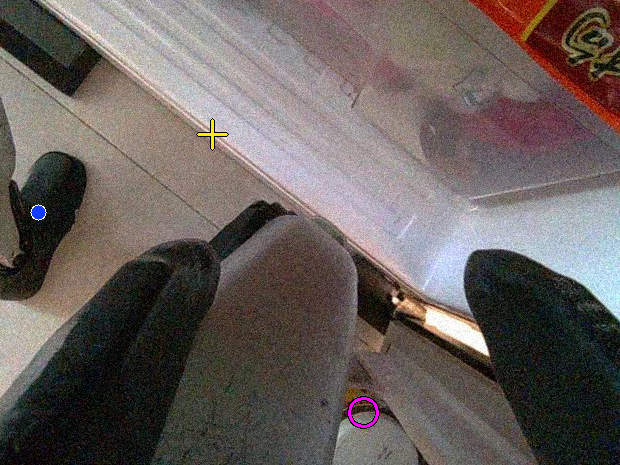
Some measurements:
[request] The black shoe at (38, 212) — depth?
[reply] 20.4 inches
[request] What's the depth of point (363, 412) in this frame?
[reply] 14.1 inches
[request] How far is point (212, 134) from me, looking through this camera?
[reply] 18.1 inches
